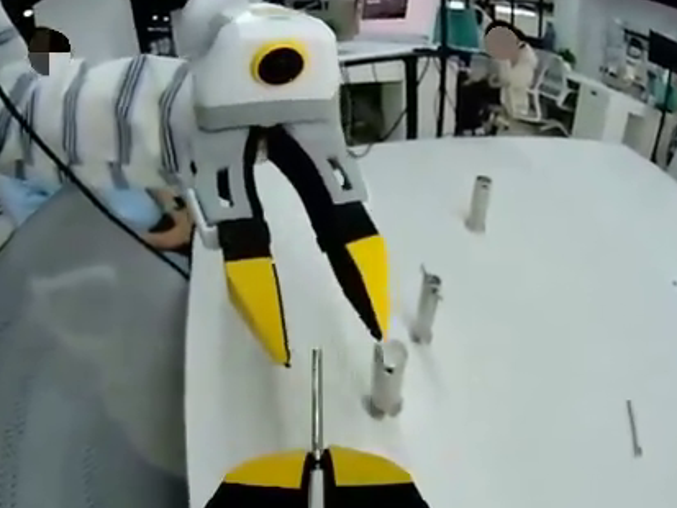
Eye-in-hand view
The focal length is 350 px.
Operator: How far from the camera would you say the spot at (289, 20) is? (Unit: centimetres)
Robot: 13
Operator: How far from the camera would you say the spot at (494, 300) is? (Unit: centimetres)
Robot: 30
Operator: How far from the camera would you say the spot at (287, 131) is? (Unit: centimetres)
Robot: 18
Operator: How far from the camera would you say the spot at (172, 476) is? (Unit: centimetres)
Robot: 19
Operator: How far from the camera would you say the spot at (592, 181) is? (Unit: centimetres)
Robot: 52
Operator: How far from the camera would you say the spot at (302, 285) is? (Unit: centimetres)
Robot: 33
